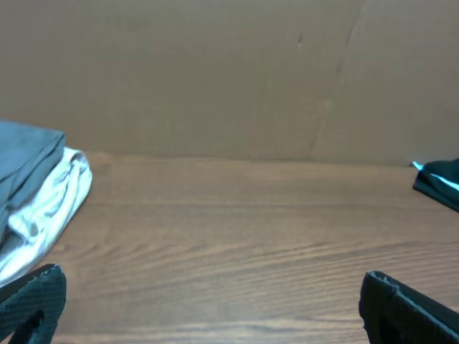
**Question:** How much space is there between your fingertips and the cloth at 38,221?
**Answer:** Approx. 36.7 cm.

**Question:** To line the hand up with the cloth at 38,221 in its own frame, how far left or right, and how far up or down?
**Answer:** Left by 22.2 cm, then down by 15.3 cm.

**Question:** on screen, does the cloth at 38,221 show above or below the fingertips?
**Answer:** Above.

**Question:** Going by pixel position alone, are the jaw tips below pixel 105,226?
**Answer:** Yes.

